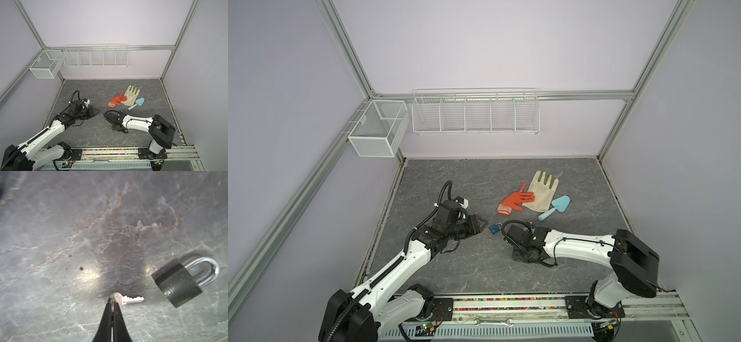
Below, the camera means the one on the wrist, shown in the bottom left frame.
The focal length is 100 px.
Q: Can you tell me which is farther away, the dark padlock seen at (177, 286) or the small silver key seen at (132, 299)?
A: The small silver key.
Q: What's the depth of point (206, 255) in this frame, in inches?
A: 3.6 inches.
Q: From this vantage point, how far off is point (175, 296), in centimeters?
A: 9.1 centimeters.
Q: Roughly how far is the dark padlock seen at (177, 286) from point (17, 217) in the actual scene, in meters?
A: 0.170 meters.
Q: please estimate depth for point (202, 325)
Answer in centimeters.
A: 11.2 centimeters.
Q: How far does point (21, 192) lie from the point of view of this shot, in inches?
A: 3.5 inches.
